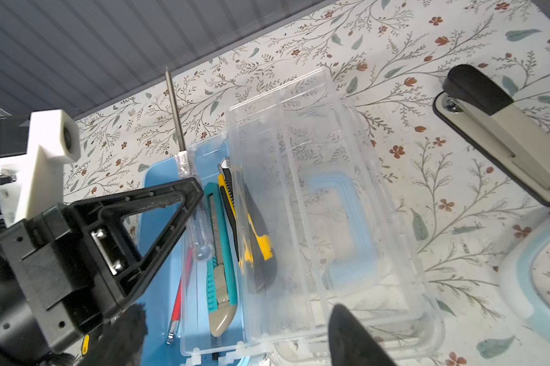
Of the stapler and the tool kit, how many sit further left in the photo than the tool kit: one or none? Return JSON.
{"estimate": "none"}
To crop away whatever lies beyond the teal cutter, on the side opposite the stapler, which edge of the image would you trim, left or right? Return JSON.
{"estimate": "left"}
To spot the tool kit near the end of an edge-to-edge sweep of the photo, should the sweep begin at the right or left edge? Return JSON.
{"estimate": "right"}
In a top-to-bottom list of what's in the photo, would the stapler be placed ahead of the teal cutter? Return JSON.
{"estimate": "yes"}
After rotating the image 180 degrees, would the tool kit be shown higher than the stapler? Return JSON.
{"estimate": "yes"}
